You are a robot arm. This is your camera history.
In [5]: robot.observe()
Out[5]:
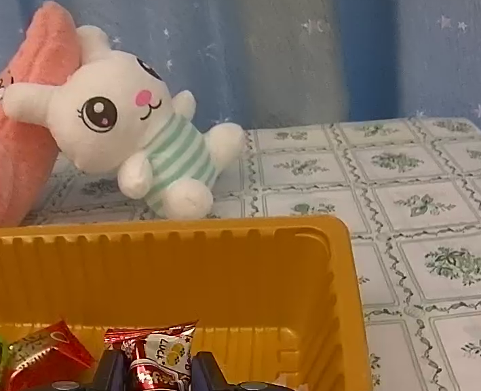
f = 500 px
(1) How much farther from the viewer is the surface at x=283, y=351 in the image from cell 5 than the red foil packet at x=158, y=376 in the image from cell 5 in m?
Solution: 0.159 meters
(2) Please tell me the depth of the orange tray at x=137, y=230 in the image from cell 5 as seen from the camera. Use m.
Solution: 0.291 meters
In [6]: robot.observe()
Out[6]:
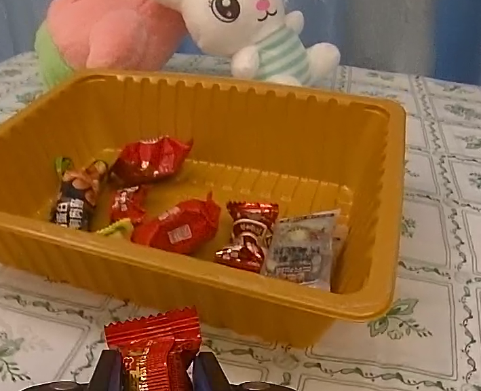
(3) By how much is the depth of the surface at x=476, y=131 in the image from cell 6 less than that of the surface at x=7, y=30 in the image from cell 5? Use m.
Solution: 0.226 meters
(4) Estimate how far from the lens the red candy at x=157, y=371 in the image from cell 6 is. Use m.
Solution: 0.131 meters
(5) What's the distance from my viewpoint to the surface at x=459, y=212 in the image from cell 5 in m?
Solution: 0.404 meters
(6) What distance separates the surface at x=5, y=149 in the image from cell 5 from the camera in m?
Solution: 0.367 meters
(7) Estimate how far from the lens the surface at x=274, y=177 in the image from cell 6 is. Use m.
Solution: 0.387 meters
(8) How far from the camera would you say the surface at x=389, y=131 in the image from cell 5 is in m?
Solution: 0.563 meters
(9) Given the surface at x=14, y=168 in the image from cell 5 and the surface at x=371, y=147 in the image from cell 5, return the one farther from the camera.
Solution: the surface at x=371, y=147 in the image from cell 5
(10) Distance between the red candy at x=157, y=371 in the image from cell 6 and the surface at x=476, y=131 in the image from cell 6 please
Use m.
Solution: 0.467 meters
